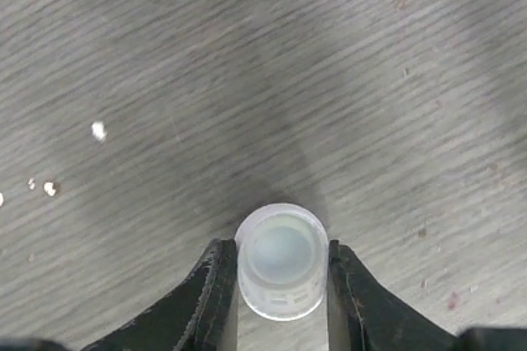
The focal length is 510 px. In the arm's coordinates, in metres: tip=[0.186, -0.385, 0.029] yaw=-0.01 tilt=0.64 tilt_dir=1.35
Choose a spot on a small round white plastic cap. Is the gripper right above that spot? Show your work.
Small round white plastic cap: at (283, 239)
Where the gripper would land: (283, 258)
Error right in the image: about 0.001 m
Error up in the image: about 0.005 m
Image right, in the arm's axes = (cos(yaw), sin(yaw)) = (cos(-0.01), sin(-0.01)) = (1.000, -0.010)
Image up, in the arm's axes = (-sin(yaw), cos(yaw)) = (0.010, 1.000)
Move = error right * image right + error up * image up = 0.001 * (1.000, -0.010) + 0.005 * (0.010, 1.000) = (0.001, 0.005) m
New position = tip + move = (0.186, -0.385) + (0.001, 0.005) = (0.187, -0.380) m
Length of the move = sqrt(0.001^2 + 0.005^2) = 0.005 m
Lined up (within 0.02 m)? 0.005 < 0.02, so yes
